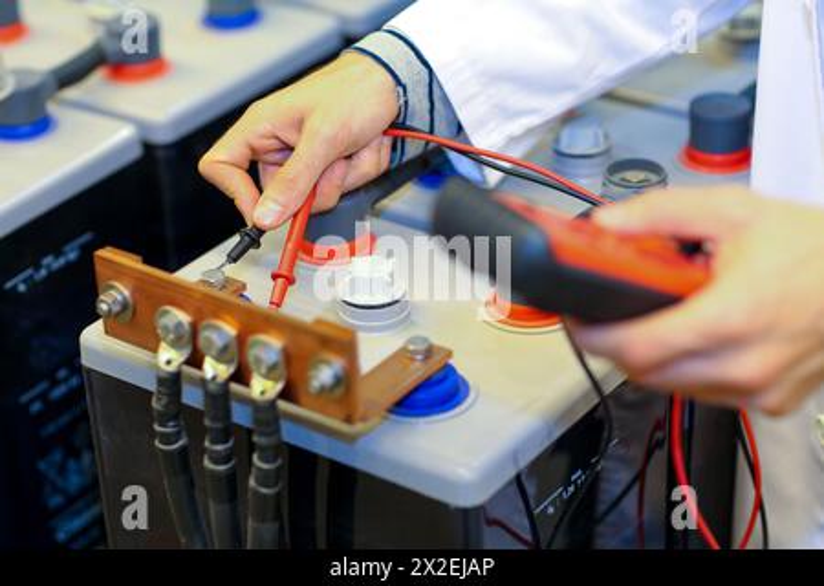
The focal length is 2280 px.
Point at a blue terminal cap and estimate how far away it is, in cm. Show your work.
Position in the image: (434, 394)
Opposite edges: (394, 414), (466, 379)
Apparent size = sqrt((466 - 394)**2 + (414 - 379)**2) = 80 px
Actual size ~ 5.5 cm
Depth = focal length * actual size / apparent size = 2280 * 5.5 / 80 = 156.8 cm
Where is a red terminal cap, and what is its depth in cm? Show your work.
Position in the image: (337, 251)
Opposite edges: (299, 257), (374, 244)
Apparent size = sqrt((374 - 299)**2 + (257 - 244)**2) = 76 px
Actual size ~ 5.9 cm
Depth = focal length * actual size / apparent size = 2280 * 5.9 / 76 = 177.0 cm
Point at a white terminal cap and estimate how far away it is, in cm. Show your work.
Position in the image: (372, 295)
Opposite edges: (356, 257), (387, 330)
Apparent size = sqrt((387 - 356)**2 + (330 - 257)**2) = 79 px
Actual size ~ 5.8 cm
Depth = focal length * actual size / apparent size = 2280 * 5.8 / 79 = 167.4 cm
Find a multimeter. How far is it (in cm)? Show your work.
Position in the image: (570, 255)
Opposite edges: (434, 215), (694, 292)
Apparent size = sqrt((694 - 434)**2 + (292 - 215)**2) = 271 px
Actual size ~ 16.3 cm
Depth = focal length * actual size / apparent size = 2280 * 16.3 / 271 = 137.1 cm
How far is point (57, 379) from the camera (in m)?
2.116
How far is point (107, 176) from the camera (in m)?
2.043
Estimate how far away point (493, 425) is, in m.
1.573
